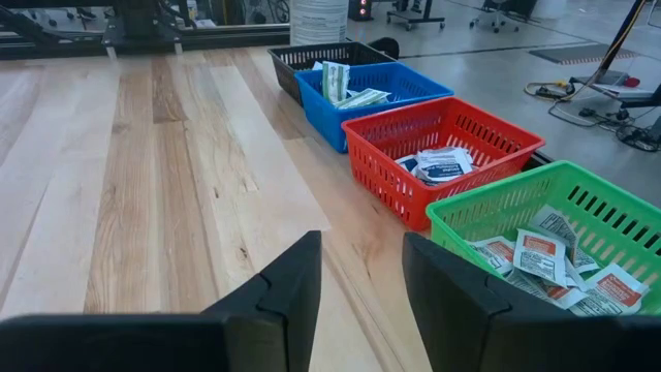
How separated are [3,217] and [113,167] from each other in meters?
0.09

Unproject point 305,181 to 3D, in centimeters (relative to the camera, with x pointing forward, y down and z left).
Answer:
(32.1, -0.6, 2.5)

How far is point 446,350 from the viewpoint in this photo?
2.96 inches

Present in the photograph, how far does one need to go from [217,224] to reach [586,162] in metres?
2.46

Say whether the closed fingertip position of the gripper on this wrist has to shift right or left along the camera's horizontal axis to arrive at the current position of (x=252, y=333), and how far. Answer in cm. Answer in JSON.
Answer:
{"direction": "left", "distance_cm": 2.1}

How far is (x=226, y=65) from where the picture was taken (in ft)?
1.82

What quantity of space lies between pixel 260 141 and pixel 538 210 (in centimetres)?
27.9

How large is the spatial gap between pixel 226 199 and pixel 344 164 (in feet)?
0.41

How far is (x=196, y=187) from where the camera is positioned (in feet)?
0.99

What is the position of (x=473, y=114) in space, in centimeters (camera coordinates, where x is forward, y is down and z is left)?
(35.0, -7.7, -14.9)

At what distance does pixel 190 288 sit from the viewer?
0.22 m

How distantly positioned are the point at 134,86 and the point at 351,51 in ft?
1.07

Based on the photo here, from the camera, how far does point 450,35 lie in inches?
164.05

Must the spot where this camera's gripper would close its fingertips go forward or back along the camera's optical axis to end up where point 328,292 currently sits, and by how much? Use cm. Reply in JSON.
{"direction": "forward", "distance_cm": 11.7}

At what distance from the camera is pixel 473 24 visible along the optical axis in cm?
450.3

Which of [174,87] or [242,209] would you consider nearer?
[242,209]

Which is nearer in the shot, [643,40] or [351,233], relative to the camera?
[351,233]

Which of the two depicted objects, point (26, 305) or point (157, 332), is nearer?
point (157, 332)

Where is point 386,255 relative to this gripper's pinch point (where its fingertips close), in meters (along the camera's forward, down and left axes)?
(0.146, 0.034, -0.032)

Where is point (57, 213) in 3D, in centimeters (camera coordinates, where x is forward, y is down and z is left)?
(26.3, 2.1, 21.8)

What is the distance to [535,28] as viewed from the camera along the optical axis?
173.95 inches

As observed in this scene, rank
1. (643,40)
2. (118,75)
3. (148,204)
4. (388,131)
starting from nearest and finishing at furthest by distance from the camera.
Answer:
(148,204) → (388,131) → (118,75) → (643,40)

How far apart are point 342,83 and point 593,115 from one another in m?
3.04

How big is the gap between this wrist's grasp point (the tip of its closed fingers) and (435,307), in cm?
3.4

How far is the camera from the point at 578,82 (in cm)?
294.2

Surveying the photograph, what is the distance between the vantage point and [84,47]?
560mm

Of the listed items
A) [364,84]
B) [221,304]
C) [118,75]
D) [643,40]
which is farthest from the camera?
[643,40]
